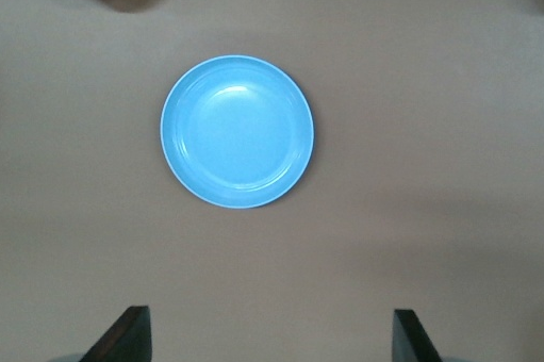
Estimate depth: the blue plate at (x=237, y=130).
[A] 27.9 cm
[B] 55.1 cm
B
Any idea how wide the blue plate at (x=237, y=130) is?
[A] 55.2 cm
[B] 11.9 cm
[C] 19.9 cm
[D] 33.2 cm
C
